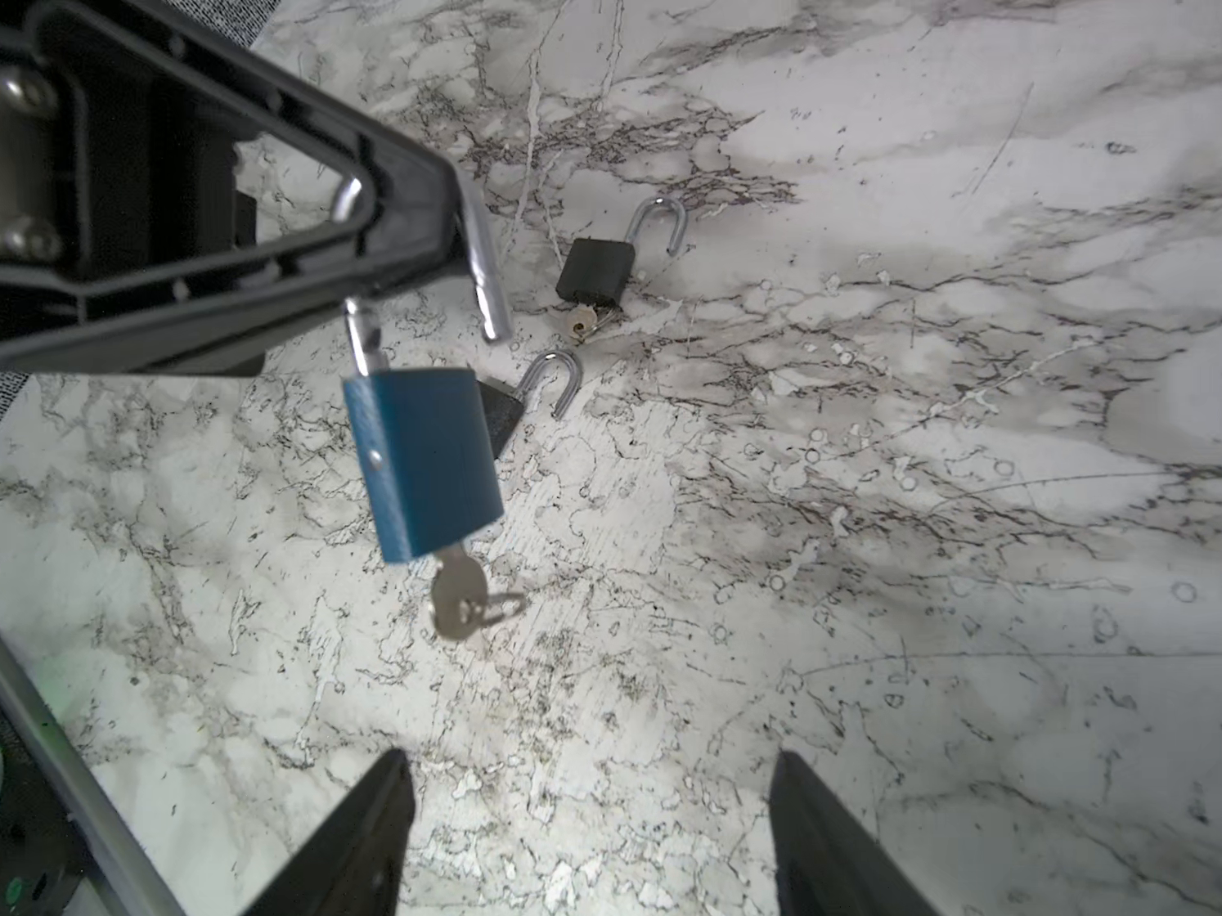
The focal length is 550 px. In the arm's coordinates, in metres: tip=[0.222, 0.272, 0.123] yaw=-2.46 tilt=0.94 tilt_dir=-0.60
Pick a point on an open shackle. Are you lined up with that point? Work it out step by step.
Open shackle: pixel (636, 220)
Going straight down, the gripper lands at: (705, 757)
Offset right in the image ≈ -0.012 m
Offset up in the image ≈ 0.221 m
Image right, in the arm's axes = (cos(yaw), sin(yaw)) = (cos(-2.46), sin(-2.46)) = (-0.777, -0.630)
Image up, in the arm's axes = (-sin(yaw), cos(yaw)) = (0.630, -0.777)
Move = offset right * image right + offset up * image up = -0.012 * (-0.777, -0.630) + 0.221 * (0.630, -0.777) = (0.149, -0.164) m
Target = tip + move = (0.222, 0.272) + (0.149, -0.164) = (0.371, 0.108) m
Length of the move = sqrt(0.149^2 + (-0.164)^2) = 0.222 m
Lined up (within 0.02 m)? 0.222 >= 0.02, so no
